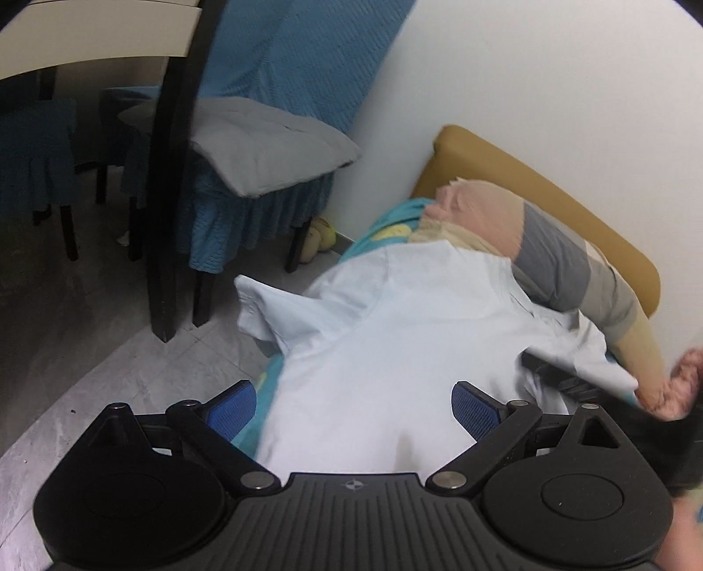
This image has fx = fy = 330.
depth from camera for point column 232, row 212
Point column 232, row 212 sits about 55.1 cm away.
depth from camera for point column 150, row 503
Point column 150, row 503 sits about 4.5 cm away.
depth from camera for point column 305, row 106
Point column 305, row 106 sits about 71.4 cm away.
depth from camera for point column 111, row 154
Point column 111, row 154 sits about 69.8 cm away.
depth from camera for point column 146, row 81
Point column 146, row 81 sits about 96.3 cm away.
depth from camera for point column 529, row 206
Point column 529, row 206 sits about 52.7 cm away.
